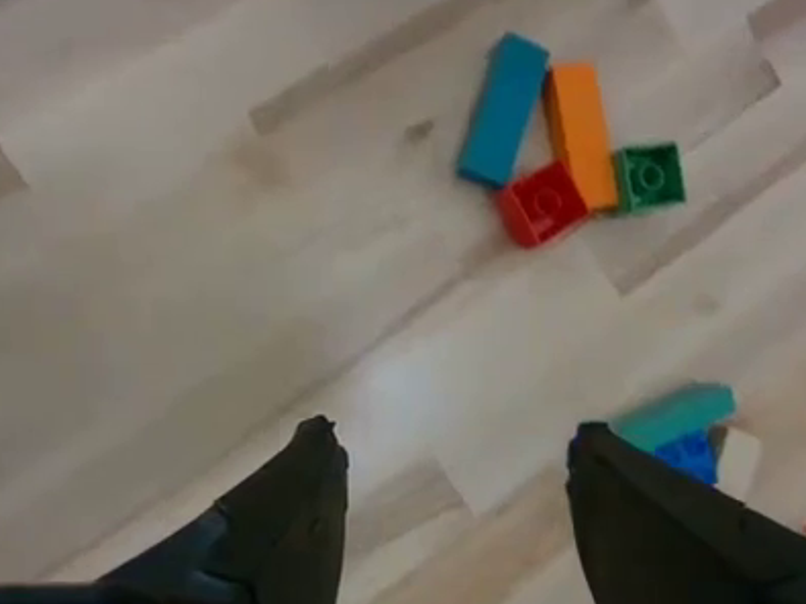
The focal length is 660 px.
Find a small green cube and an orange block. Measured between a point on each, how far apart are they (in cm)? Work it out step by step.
Small green cube: pixel (649, 174), depth ≈ 33.3 cm
Orange block: pixel (572, 96), depth ≈ 32.5 cm
Offset in the image plane ≈ 5.5 cm
Depth offset = 33.3 - 32.5 = 0.8 cm
Straight-line distance = √(offset in the image plane² + depth offset²) = √(5.5² + 0.8²) = 5.6 cm
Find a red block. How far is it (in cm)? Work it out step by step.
Position in the image: (541, 205)
Edge pixels: (504, 224), (575, 189)
Span in pixels = √((575 - 504)² + (224 - 189)²) = 79 px
Actual span ≈ 3.8 cm
Depth = focal length × actual span / span in pixels = 660 × 3.8 / 79 = 31.7 cm
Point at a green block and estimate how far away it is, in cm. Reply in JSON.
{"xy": [700, 407], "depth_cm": 33.0}
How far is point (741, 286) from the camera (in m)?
0.363
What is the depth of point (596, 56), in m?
0.343
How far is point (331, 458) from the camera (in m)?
0.090
